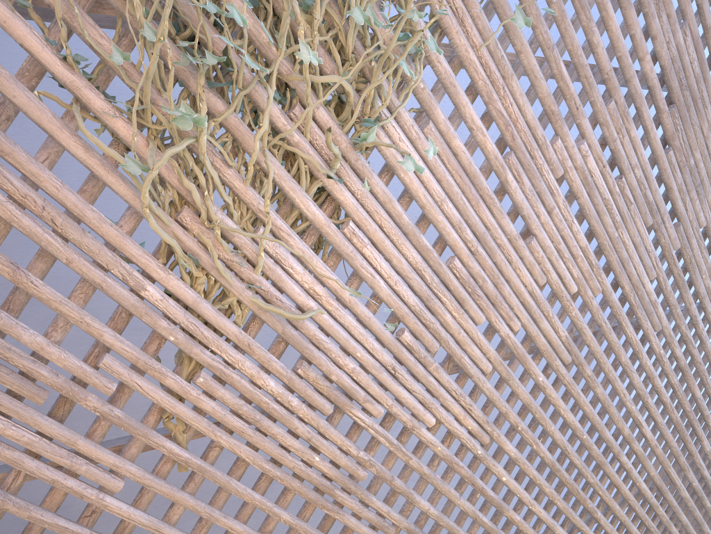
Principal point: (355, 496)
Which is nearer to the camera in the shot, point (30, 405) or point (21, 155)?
point (21, 155)

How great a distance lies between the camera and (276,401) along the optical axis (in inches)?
53.9

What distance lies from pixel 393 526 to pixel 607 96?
144 centimetres

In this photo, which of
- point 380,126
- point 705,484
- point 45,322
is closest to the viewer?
point 380,126

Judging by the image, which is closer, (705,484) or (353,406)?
(353,406)

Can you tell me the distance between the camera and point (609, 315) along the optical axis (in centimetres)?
204

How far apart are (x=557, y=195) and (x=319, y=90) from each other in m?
0.80

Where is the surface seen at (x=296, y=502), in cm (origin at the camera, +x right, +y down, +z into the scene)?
(-31, 3, 303)

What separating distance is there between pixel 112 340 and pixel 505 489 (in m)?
3.05

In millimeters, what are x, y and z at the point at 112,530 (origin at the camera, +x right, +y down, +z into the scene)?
(-1111, 155, 2616)

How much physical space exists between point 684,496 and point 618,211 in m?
1.39

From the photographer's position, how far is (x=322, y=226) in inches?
49.1

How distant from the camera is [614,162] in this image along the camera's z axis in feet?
5.94

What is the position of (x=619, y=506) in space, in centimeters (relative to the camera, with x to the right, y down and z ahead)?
(107, 4, 231)

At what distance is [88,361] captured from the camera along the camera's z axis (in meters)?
1.11

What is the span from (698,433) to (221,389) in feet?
7.33

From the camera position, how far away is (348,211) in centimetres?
128

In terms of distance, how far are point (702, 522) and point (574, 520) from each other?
110cm

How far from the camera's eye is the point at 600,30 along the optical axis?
1622mm

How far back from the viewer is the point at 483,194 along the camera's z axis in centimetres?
148

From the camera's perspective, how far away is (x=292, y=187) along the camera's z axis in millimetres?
1181

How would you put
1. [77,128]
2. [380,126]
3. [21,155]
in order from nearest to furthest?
1. [21,155]
2. [77,128]
3. [380,126]

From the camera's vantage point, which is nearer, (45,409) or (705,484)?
(45,409)
